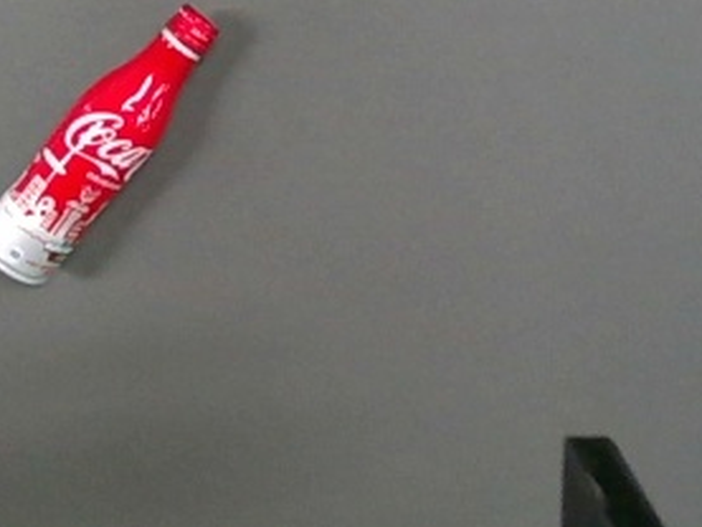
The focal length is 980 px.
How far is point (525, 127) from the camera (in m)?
0.594
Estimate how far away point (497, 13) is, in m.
0.588
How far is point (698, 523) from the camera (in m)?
0.610
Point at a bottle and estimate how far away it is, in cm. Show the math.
Position in the image: (107, 133)
Endpoints: (66, 114), (135, 171)
Size in pixels = sqrt((135 - 66)**2 + (171 - 114)**2) = 89 px
True size ~ 5.0 cm
Distance = focal length * true size / size in pixels = 980 * 5.0 / 89 = 55.1 cm
